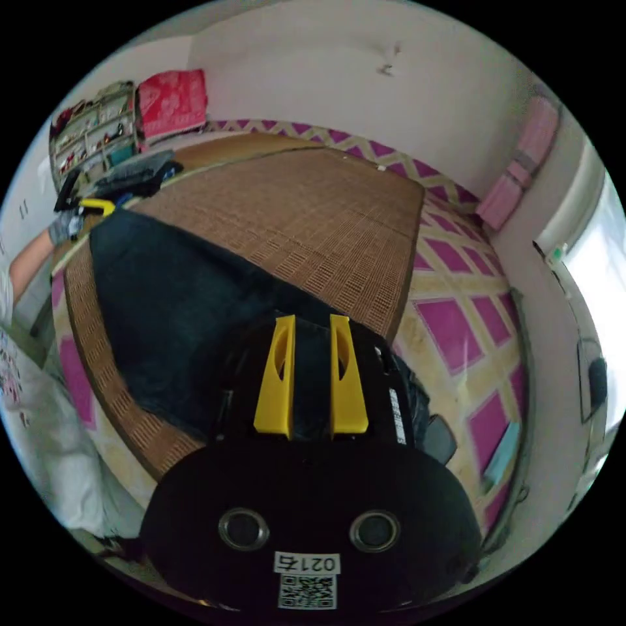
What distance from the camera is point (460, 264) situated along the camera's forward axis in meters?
0.64

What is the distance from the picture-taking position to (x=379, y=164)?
1417 mm

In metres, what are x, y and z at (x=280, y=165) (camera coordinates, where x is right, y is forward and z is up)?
(-0.194, 0.811, 0.848)

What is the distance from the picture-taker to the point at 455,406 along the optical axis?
0.31 metres

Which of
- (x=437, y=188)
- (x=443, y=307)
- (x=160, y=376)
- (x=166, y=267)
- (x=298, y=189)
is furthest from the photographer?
(x=437, y=188)

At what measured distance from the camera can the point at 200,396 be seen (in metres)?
0.22

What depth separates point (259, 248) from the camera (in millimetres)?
416

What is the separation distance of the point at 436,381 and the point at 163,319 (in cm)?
55.6

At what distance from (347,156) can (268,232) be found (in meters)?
1.60

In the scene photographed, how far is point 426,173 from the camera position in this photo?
1.28m

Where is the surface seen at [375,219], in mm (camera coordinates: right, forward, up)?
(234, 634, 383)

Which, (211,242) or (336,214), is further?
(336,214)

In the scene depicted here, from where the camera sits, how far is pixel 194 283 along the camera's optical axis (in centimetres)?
31.3

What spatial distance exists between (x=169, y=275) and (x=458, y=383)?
27.10 inches

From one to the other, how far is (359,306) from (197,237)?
0.41 m

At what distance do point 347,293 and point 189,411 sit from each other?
0.36 metres

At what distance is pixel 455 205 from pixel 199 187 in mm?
2120

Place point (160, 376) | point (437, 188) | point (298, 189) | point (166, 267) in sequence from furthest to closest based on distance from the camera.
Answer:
point (437, 188) > point (298, 189) > point (166, 267) > point (160, 376)

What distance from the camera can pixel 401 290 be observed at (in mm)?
443

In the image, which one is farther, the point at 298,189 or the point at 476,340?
the point at 298,189

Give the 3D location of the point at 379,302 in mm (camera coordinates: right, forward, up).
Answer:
(146, 402, 35)

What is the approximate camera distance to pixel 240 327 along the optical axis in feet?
0.94
